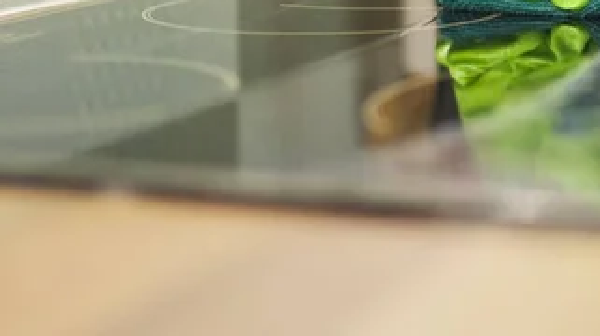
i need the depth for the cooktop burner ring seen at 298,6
1.50 m
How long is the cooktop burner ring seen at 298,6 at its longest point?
0.22 m
